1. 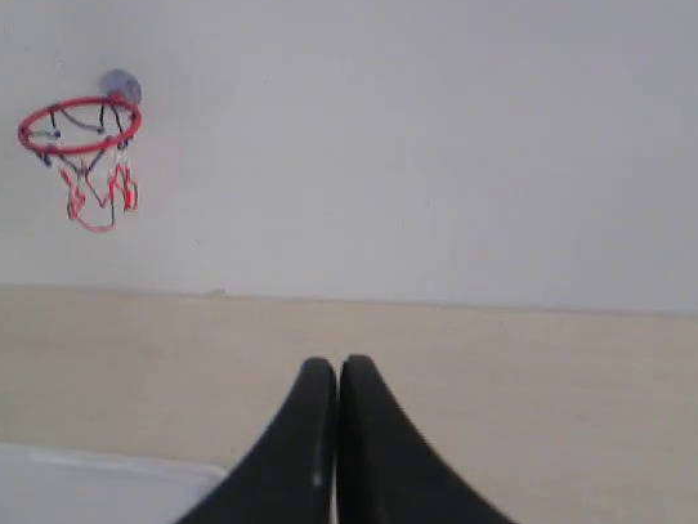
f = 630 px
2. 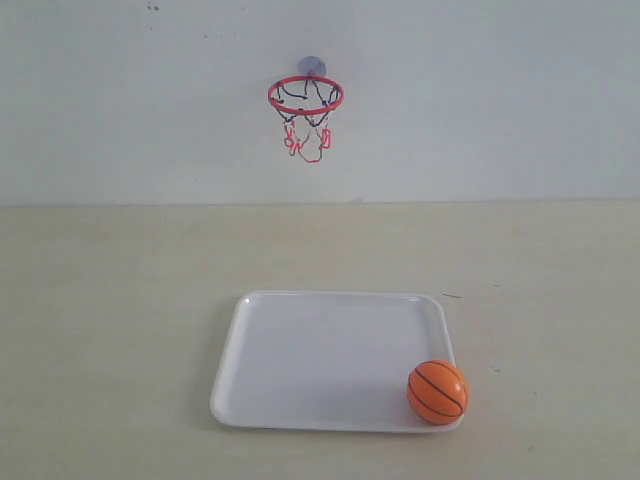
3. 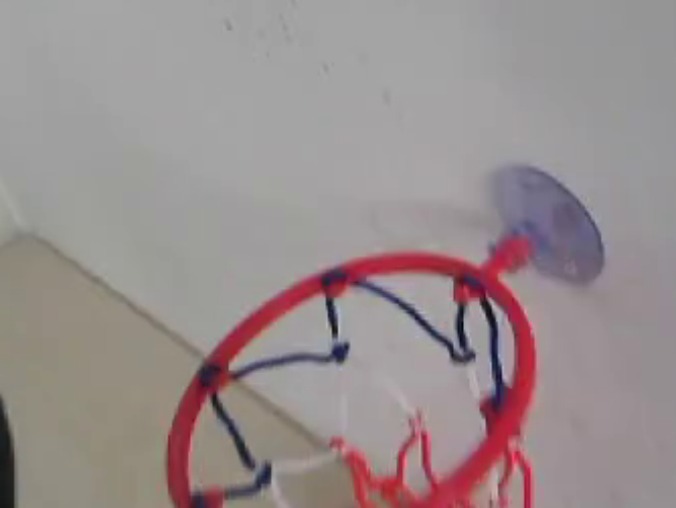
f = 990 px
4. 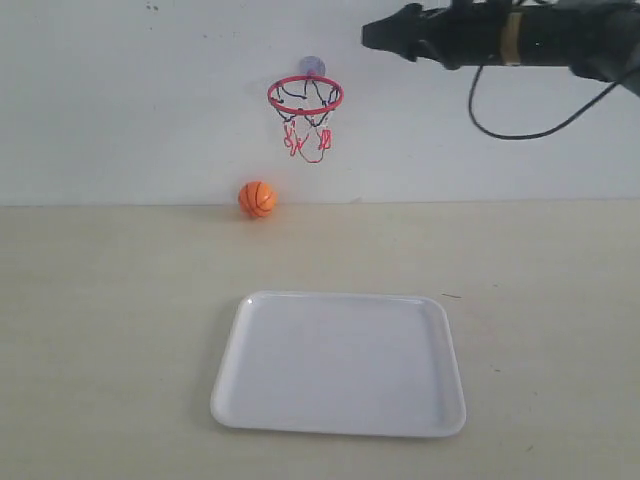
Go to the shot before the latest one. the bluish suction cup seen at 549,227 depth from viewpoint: 27.3 cm
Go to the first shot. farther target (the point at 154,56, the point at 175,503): The point at 154,56
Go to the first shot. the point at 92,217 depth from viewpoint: 68.6 cm
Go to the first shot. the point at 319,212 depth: 66.0 cm
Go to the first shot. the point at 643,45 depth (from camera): 54.5 cm
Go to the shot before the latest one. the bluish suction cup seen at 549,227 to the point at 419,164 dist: 5.7 cm
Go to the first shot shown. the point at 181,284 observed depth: 72.5 cm
